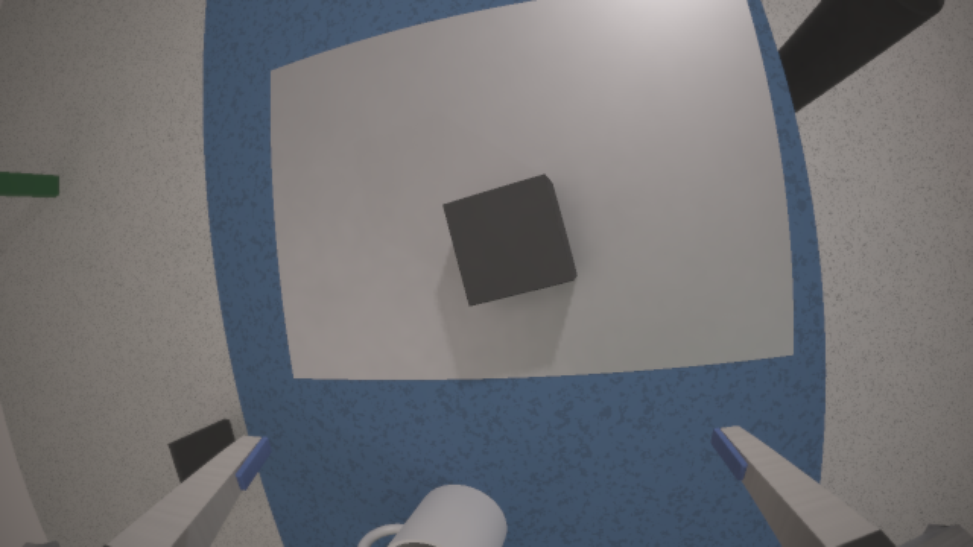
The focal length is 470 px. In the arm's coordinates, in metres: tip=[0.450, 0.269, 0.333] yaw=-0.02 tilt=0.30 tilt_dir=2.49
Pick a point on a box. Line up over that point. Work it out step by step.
Box: at (510, 240)
Going straight down, the gripper lands at: (570, 304)
Error right in the picture ≈ -0.036 m
Error up in the picture ≈ 0.049 m
Picture right, in the arm's axes = (cos(yaw), sin(yaw)) = (cos(-0.02), sin(-0.02)) = (1.000, -0.020)
Picture up, in the arm's axes = (-sin(yaw), cos(yaw)) = (0.020, 1.000)
Move = error right * picture right + error up * picture up = -0.036 * (1.000, -0.020) + 0.049 * (0.020, 1.000) = (-0.035, 0.050) m
New position = tip + move = (0.450, 0.269) + (-0.035, 0.050) = (0.415, 0.319) m
Distance to move = sqrt((-0.035)^2 + 0.050^2) = 0.061 m
Lined up to begin with (within 0.02 m)? 0.061 >= 0.02, so no
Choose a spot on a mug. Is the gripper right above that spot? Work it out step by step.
Mug: at (447, 521)
Going straight down, the gripper lands at: (570, 304)
Error right in the picture ≈ -0.085 m
Error up in the picture ≈ -0.165 m
Picture right, in the arm's axes = (cos(yaw), sin(yaw)) = (cos(-0.02), sin(-0.02)) = (1.000, -0.020)
Picture up, in the arm's axes = (-sin(yaw), cos(yaw)) = (0.020, 1.000)
Move = error right * picture right + error up * picture up = -0.085 * (1.000, -0.020) + (-0.165) * (0.020, 1.000) = (-0.088, -0.163) m
New position = tip + move = (0.450, 0.269) + (-0.088, -0.163) = (0.362, 0.106) m
Distance to move = sqrt((-0.088)^2 + (-0.163)^2) = 0.185 m
Lined up (within 0.02 m)? 0.185 >= 0.02, so no
